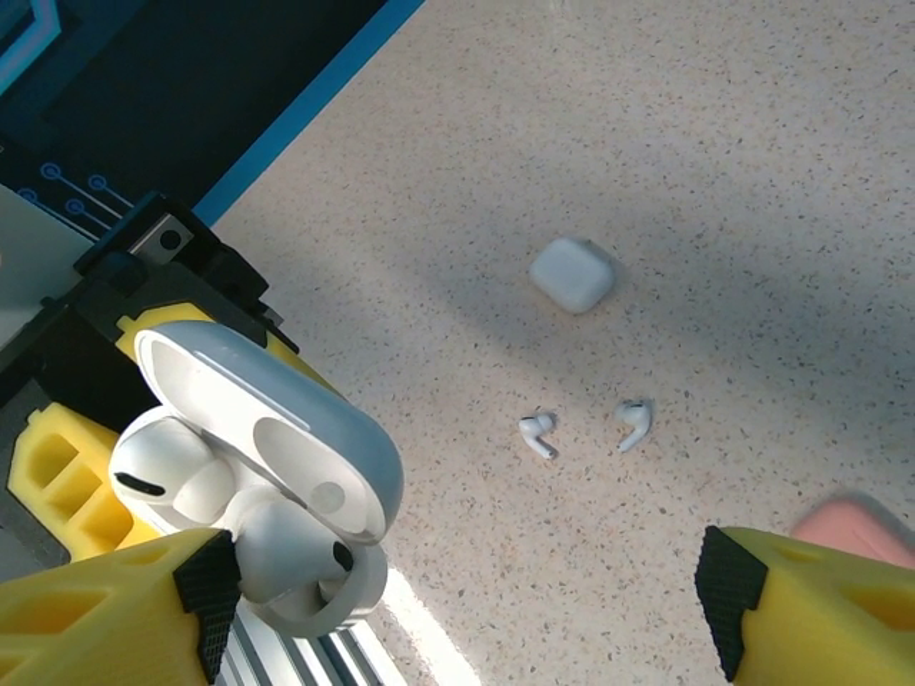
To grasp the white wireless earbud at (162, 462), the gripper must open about 1.5cm.
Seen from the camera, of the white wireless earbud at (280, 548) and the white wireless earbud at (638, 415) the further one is the white wireless earbud at (638, 415).
